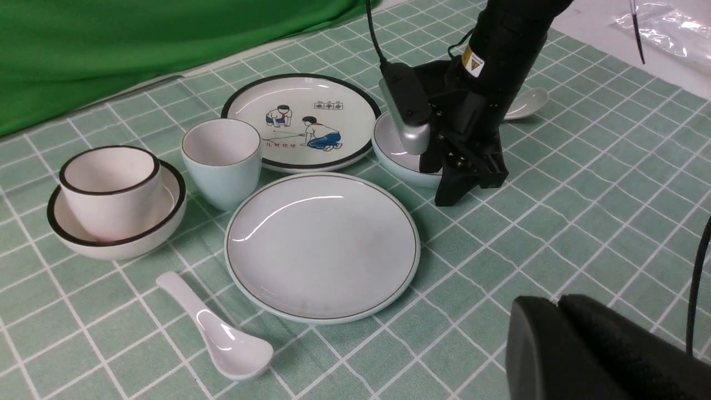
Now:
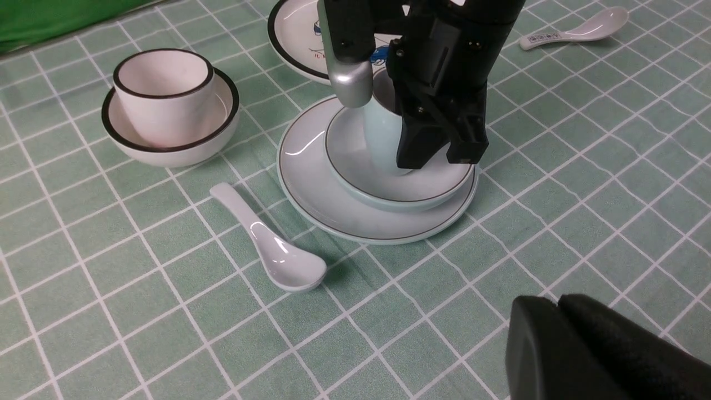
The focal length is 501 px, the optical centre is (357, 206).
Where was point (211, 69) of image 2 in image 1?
[157, 162]
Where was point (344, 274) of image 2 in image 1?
[292, 357]
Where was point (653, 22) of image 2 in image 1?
[572, 100]
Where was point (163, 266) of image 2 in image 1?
[107, 362]
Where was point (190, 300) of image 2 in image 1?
[134, 395]
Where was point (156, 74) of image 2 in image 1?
[103, 170]
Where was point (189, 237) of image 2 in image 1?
[134, 330]
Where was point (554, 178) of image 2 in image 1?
[491, 248]
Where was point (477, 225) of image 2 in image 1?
[422, 298]
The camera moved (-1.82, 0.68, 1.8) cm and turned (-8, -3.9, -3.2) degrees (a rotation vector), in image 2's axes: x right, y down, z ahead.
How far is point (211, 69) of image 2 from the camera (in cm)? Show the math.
In image 1: (157, 162)
Lens distortion: small
Without the rotation = (157, 162) rotated by (8, 3.9, 3.2) degrees = (196, 82)
Disparity in x = 196 - 211 = -15 px
Pixels from centre = 196 - 357 = -161 px
Depth = (focal length * move right - pixels from centre * move ahead) / disparity = (501 * (-1.82) - (-161) * 1.8) / (-15) = (-911.82 - (-289.8)) / (-15) = -622.02 / (-15) = 41.5 cm
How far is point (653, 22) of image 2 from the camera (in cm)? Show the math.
In image 1: (572, 100)
Lens distortion: small
Without the rotation = (572, 100) rotated by (8, 3.9, 3.2) degrees = (631, 34)
Disparity in x = 631 - 653 = -22 px
Pixels from centre = 631 - 357 = 274 px
Depth = (focal length * move right - pixels from centre * move ahead) / disparity = (501 * (-1.82) - 274 * 1.8) / (-22) = (-911.82 - 493.2) / (-22) = -1405.02 / (-22) = 63.9 cm
